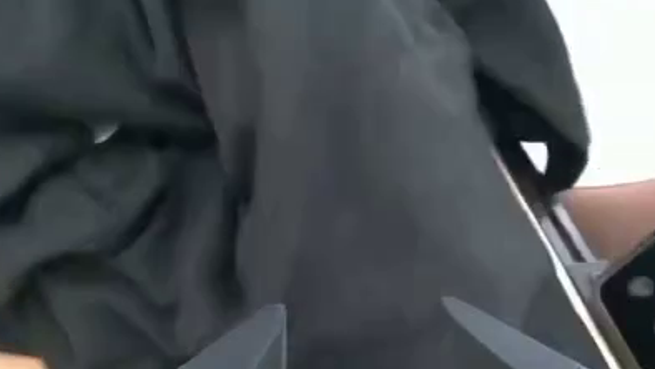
Lining up the fingers on the black fabric near 273,147 means moving them two centimetres left and two centimetres up.
Along where the gripper points, the separation between its tips and the black fabric near 273,147 is eight centimetres.
